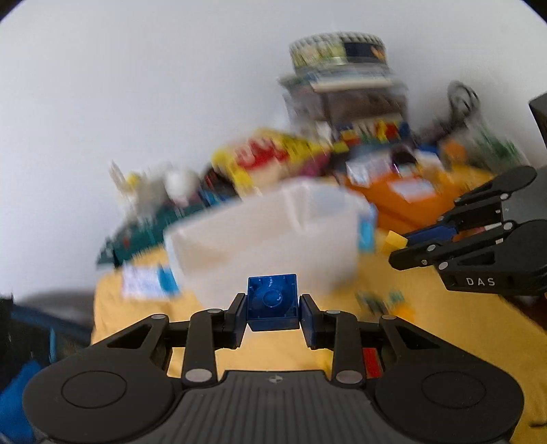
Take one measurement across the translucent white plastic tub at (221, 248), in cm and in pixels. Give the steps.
True span ≈ 25.8 cm
Opposite edges: (168, 257), (357, 230)
Span in the image = sqrt((357 - 168)^2 + (257 - 230)^2) = 191 px
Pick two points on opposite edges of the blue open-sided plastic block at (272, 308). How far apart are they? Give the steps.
True span ≈ 3.1 cm
Opposite edges: (270, 276), (274, 330)
Span in the image = sqrt((274 - 270)^2 + (330 - 276)^2) = 54 px
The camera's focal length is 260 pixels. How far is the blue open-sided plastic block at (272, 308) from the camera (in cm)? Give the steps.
Depth = focal length * true span / span in the image = 260 * 3.1 / 54 = 14.9 cm
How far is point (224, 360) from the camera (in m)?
0.31
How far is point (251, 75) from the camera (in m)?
0.64
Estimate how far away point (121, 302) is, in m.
0.42
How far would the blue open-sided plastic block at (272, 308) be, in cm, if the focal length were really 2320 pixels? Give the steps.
Depth = focal length * true span / span in the image = 2320 * 3.1 / 54 = 133.2 cm
